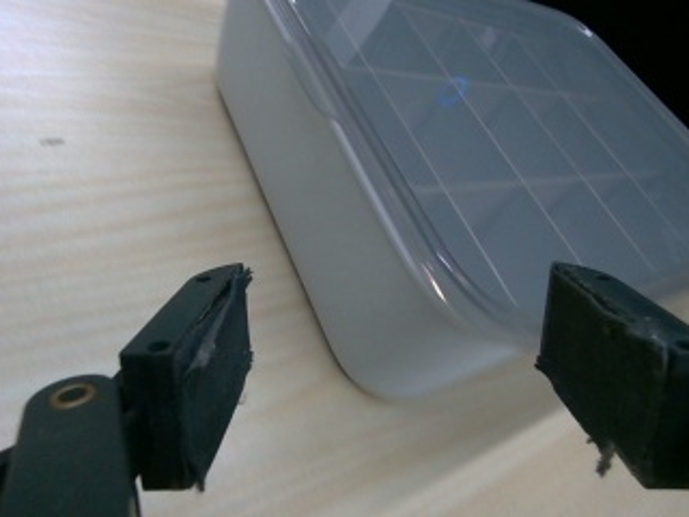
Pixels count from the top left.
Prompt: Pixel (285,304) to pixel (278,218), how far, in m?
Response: roughly 0.042 meters

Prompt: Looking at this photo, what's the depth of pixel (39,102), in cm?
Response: Looks like 21.5 centimeters.

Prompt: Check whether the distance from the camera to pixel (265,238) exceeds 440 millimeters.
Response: no

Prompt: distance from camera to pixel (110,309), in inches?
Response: It's 7.0 inches away.

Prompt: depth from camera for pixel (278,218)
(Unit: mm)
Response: Depth: 224 millimeters.

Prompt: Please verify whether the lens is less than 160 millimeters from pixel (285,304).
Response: no

